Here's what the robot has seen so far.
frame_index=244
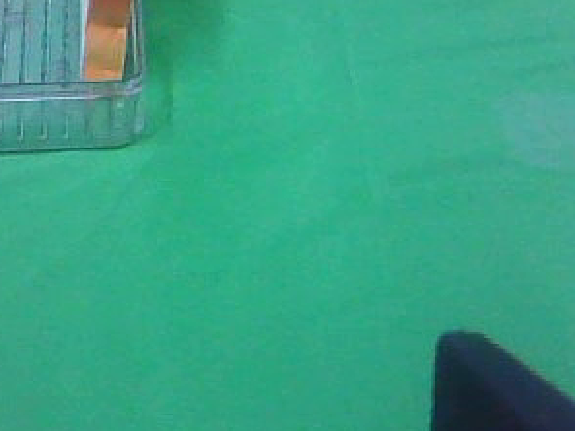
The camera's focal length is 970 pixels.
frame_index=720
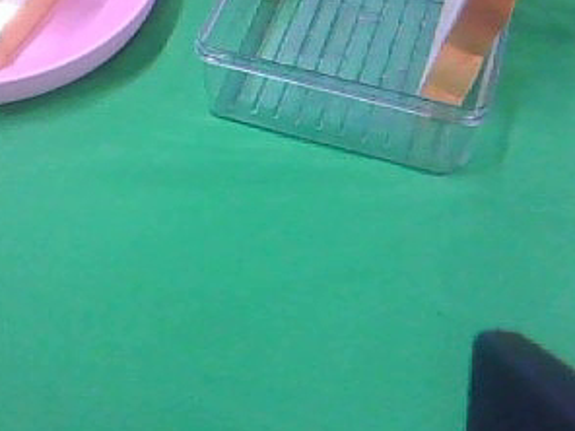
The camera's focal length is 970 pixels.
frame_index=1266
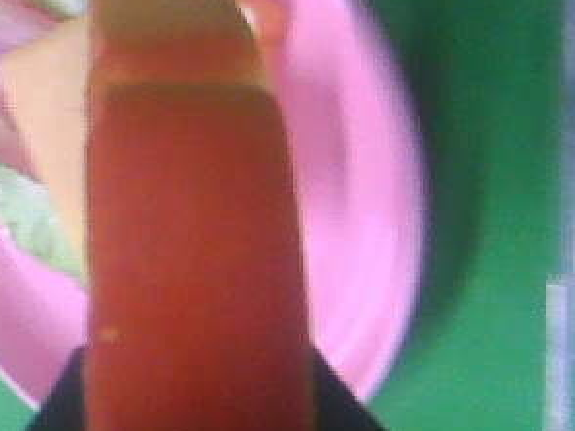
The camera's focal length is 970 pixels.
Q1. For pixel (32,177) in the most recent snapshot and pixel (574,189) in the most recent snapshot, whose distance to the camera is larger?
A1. Pixel (32,177) in the most recent snapshot.

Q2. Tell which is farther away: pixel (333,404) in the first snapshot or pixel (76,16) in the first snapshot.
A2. Pixel (76,16) in the first snapshot.

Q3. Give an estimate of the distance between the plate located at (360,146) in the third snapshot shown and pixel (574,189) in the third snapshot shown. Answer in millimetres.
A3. 62 mm.

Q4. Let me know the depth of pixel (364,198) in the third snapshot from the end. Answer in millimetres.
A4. 455 mm.

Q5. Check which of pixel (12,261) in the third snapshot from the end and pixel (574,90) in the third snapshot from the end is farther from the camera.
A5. Pixel (574,90) in the third snapshot from the end.

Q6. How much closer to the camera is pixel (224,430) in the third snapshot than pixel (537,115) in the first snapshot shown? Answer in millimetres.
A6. 422 mm.

